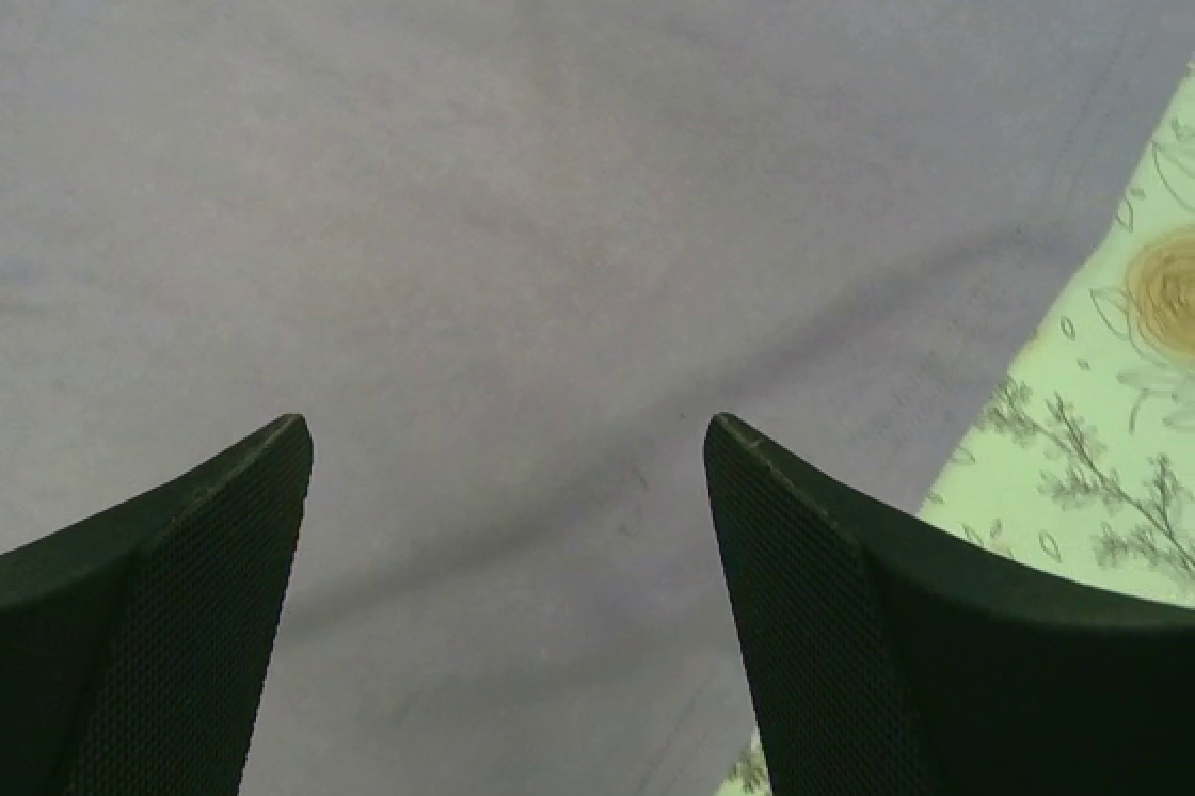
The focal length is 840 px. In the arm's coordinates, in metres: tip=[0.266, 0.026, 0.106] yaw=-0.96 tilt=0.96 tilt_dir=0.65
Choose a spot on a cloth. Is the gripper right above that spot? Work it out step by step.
Cloth: pixel (504, 139)
Going straight down, the gripper lands at: (528, 419)
Gap right in the image ≈ -0.007 m
Gap up in the image ≈ 0.082 m
Image right, in the arm's axes = (cos(yaw), sin(yaw)) = (cos(-0.96), sin(-0.96)) = (0.574, -0.819)
Image up, in the arm's axes = (-sin(yaw), cos(yaw)) = (0.819, 0.574)
Move = gap right · image right + gap up · image up = -0.007 · (0.574, -0.819) + 0.082 · (0.819, 0.574) = (0.063, 0.053) m
Target = tip + move = (0.266, 0.026) + (0.063, 0.053) = (0.329, 0.079) m
Distance to move = √(0.063² + 0.053²) = 0.082 m
Lined up (within 0.02 m)? 0.082 ≥ 0.02, so no
